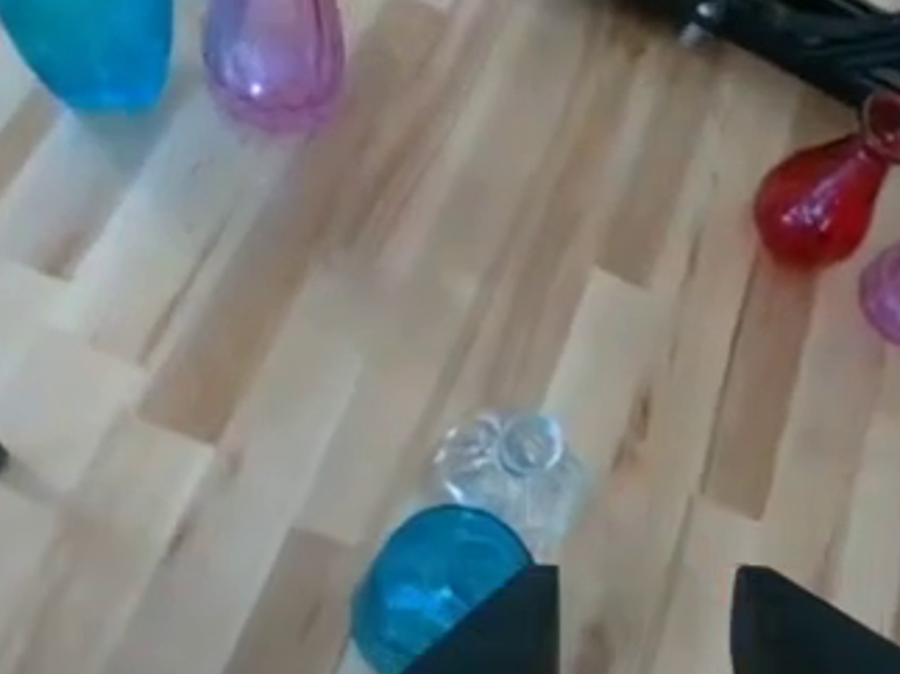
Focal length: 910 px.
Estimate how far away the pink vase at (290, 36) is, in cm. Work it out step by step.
Physical span ≈ 6.3 cm
Edge pixels: (204, 36), (341, 36)
Apparent span = 341 - 204 = 137 px
Depth = focal length · physical span / apparent span = 910 · 6.3 / 137 = 41.8 cm
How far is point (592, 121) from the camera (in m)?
0.53
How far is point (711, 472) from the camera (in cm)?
48.3
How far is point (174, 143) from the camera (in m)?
0.44
